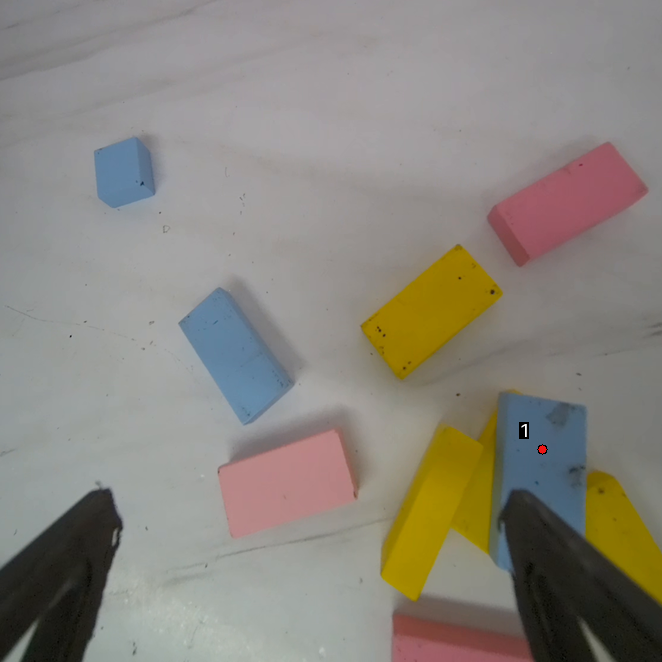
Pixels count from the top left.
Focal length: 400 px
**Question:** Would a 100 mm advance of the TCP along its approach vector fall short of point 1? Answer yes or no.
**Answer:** No.

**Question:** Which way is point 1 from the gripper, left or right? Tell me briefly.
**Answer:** Point 1 is positioned to the gripper's right.

